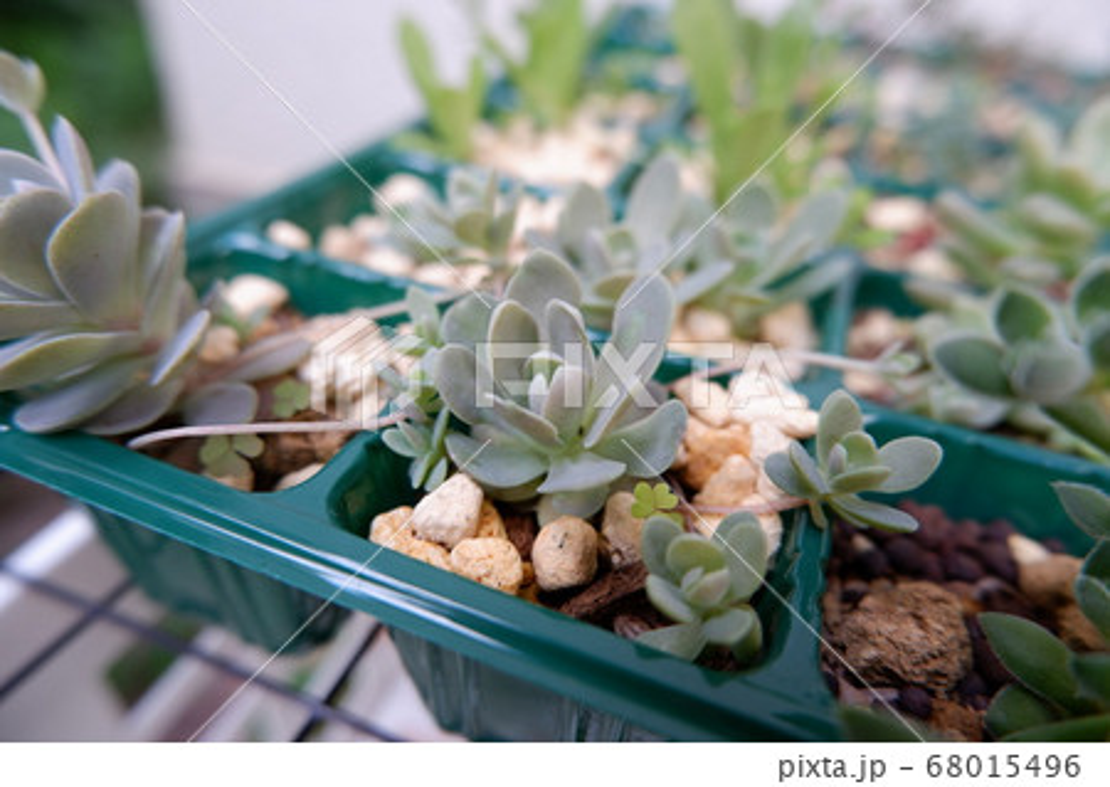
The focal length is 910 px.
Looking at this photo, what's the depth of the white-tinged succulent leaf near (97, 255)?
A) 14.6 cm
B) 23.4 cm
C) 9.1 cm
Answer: A)
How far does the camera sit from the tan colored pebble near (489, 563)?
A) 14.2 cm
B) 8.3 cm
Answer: A)
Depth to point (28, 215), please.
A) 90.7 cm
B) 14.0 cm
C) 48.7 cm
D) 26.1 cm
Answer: B)
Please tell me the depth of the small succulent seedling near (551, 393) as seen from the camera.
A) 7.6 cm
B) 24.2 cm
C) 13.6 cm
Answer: C)
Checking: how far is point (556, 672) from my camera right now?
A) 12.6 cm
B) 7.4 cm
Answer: A)
